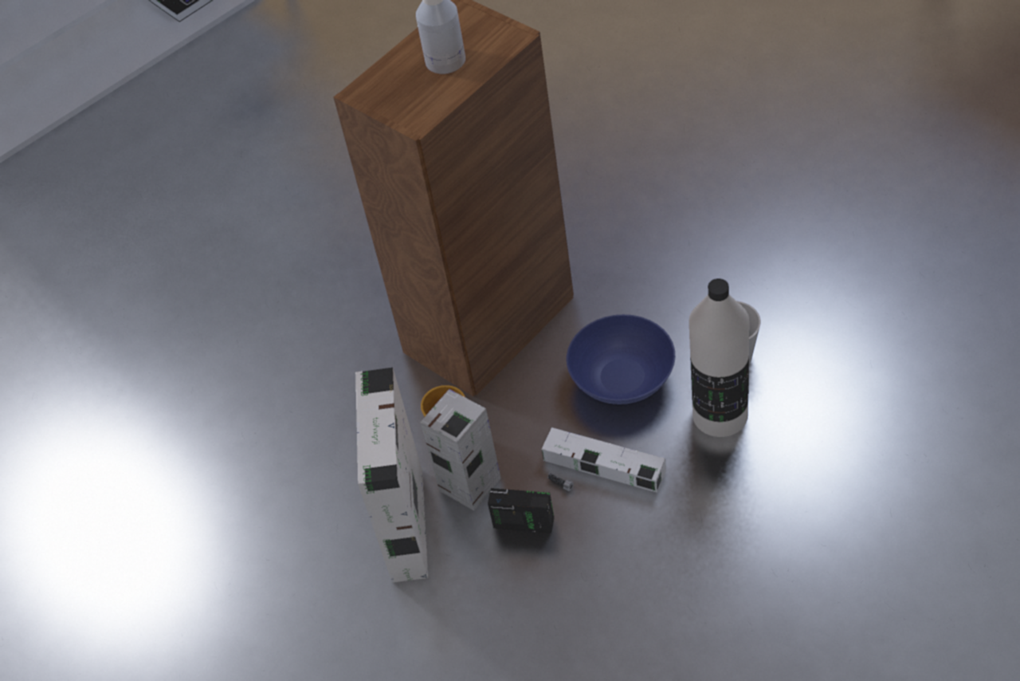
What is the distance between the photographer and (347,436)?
250.5 centimetres

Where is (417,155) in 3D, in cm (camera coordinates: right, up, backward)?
(-12.6, 25.2, -210.3)

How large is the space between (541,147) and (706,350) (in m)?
0.393

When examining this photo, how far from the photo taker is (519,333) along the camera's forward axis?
254.2cm

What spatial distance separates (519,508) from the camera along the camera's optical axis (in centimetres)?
230.5

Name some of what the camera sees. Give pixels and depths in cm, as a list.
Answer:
- bottle (719, 362): 227.3 cm

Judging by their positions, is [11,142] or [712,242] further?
[11,142]

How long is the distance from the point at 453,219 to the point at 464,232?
43mm

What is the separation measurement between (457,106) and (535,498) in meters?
0.596

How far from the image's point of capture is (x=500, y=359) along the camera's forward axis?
2.532 m

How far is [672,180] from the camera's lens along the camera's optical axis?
2.778 metres

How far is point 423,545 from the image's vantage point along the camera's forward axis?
2.321 m

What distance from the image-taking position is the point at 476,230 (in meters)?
2.295

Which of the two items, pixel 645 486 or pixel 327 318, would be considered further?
pixel 327 318

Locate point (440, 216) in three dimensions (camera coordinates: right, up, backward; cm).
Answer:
(-9.9, 17.6, -220.3)

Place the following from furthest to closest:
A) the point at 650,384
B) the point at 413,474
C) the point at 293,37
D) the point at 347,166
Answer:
1. the point at 293,37
2. the point at 347,166
3. the point at 650,384
4. the point at 413,474

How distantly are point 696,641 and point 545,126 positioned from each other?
0.784 m

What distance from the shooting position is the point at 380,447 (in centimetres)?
215.0
